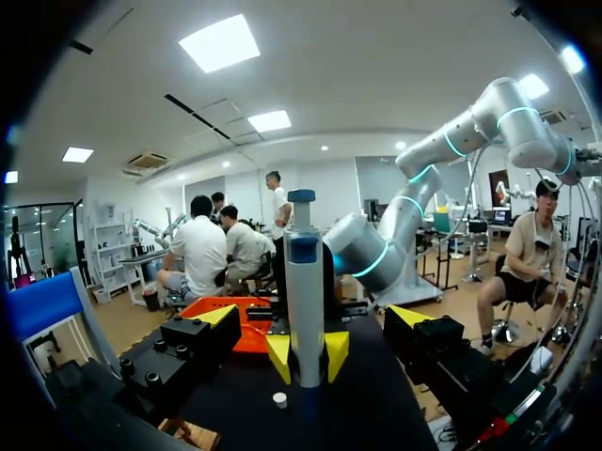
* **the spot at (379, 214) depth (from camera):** 498.4cm.
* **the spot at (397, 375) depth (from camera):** 27.7cm.
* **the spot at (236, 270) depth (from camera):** 216.2cm.
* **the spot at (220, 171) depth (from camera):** 481.4cm.
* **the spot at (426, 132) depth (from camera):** 331.5cm.
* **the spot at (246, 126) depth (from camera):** 282.3cm.
